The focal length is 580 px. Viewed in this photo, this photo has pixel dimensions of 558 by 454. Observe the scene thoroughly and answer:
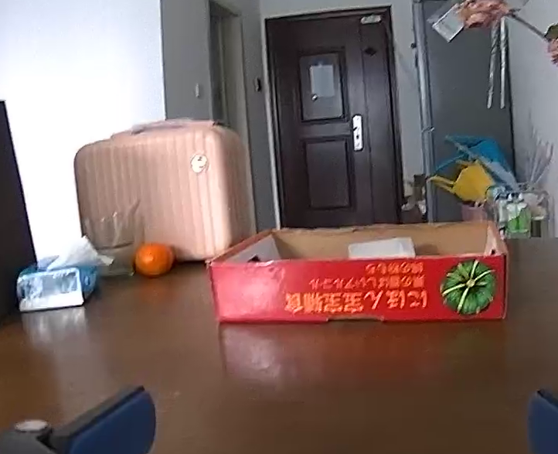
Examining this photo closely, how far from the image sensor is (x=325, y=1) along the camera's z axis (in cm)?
508.9

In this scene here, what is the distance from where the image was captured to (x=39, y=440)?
87 millimetres

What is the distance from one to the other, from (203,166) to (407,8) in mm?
4573

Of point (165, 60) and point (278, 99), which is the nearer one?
point (165, 60)

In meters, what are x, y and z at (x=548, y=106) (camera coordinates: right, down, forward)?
(1.174, -0.548, 2.303)

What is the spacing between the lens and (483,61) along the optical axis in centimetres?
324.9

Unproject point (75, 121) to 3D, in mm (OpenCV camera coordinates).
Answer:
(-1270, -658, 3376)

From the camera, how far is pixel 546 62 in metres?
2.245

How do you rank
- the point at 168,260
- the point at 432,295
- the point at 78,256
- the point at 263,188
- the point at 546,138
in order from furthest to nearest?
the point at 263,188 → the point at 546,138 → the point at 168,260 → the point at 78,256 → the point at 432,295

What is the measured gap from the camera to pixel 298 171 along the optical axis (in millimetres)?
5423

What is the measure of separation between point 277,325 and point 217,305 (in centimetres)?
7.6

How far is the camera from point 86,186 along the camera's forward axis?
40.48 inches

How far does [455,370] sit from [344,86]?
4976 mm

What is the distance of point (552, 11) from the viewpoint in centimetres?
203.1

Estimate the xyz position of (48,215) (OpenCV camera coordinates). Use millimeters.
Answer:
(-1500, -87, 3522)

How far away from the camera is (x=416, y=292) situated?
1.933 feet

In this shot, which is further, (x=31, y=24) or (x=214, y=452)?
(x=31, y=24)

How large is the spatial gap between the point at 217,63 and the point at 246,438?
167.03 inches

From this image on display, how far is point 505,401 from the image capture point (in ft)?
1.289

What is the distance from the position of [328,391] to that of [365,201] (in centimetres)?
494.7

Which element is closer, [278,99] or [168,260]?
[168,260]

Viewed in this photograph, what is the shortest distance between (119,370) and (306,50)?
16.550ft

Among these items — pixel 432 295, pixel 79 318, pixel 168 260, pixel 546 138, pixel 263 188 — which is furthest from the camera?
pixel 263 188
